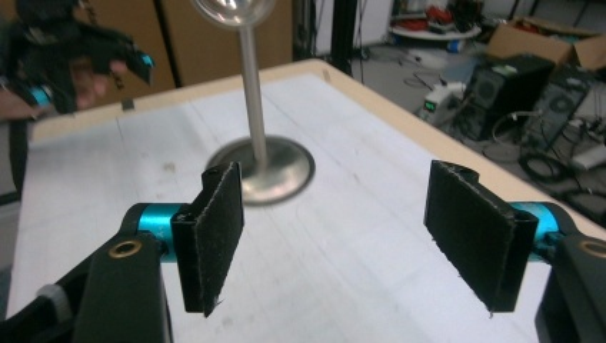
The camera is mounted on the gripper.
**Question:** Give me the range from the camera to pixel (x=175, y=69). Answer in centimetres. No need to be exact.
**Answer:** roughly 196 centimetres

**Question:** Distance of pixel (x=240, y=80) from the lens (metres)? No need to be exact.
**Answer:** roughly 0.67 metres

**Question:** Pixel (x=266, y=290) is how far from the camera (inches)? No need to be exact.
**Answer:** roughly 11 inches

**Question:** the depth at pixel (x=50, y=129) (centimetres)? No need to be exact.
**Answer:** roughly 52 centimetres

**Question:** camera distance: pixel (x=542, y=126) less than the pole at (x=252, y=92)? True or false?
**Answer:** false

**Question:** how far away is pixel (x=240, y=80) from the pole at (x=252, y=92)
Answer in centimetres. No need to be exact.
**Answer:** roughly 35 centimetres

